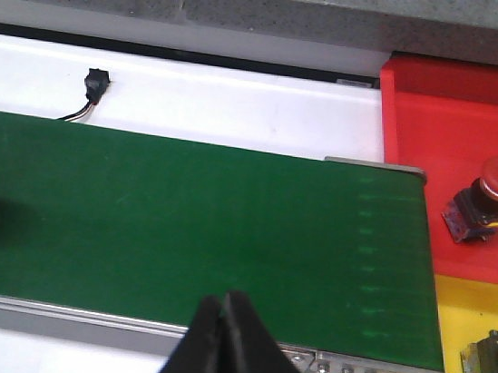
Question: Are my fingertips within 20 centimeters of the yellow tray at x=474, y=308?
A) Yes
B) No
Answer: B

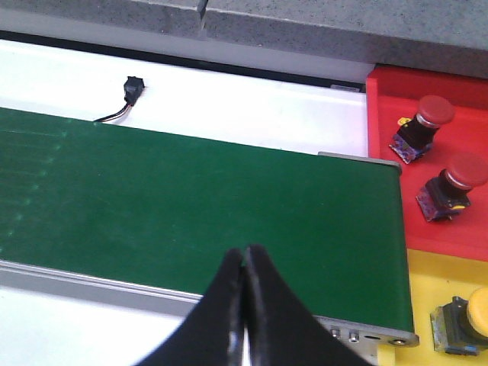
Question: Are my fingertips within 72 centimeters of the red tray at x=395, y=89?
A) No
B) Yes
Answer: B

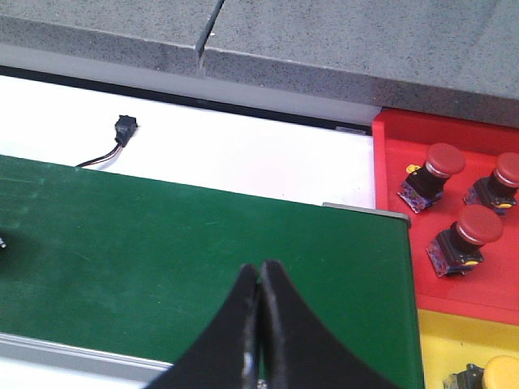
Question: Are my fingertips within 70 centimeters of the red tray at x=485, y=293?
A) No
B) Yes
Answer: B

